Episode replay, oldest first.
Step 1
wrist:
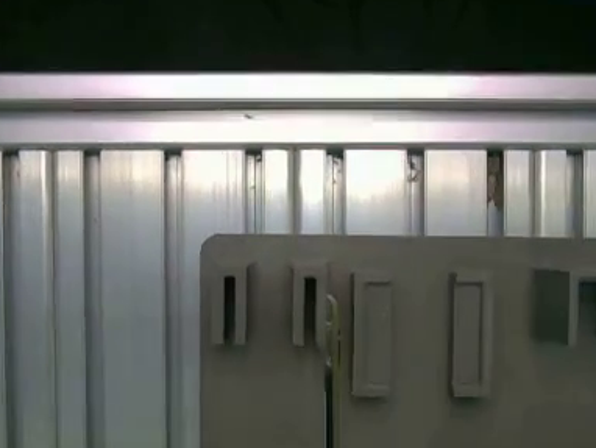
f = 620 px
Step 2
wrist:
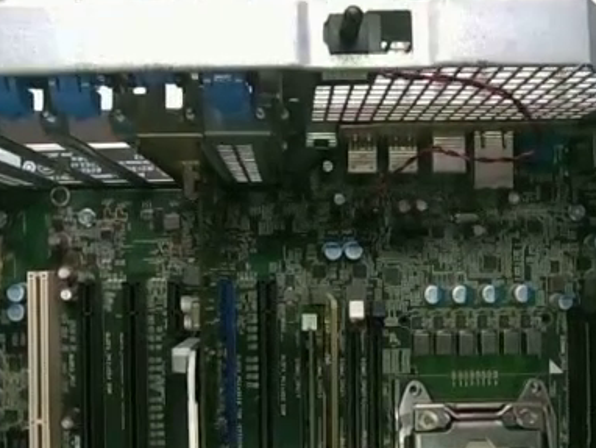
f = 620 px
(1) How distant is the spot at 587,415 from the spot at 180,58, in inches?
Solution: 9.8 in.
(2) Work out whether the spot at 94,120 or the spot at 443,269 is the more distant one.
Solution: The spot at 443,269.
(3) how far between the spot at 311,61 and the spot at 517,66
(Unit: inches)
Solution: 1.8 in.
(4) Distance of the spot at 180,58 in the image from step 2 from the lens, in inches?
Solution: 5.5 in.
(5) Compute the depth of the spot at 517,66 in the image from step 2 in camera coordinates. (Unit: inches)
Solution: 5.6 in.
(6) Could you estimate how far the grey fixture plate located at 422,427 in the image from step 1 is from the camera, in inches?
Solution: 11.6 in.
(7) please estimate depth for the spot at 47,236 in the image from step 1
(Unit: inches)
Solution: 12.0 in.
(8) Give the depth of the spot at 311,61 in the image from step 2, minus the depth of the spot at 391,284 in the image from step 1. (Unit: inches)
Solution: -5.8 in.
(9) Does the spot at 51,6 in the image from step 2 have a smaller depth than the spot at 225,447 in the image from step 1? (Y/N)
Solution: Y.
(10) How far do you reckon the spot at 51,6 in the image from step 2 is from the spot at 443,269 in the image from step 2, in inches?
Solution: 8.0 in.
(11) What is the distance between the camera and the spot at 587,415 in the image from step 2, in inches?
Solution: 11.1 in.
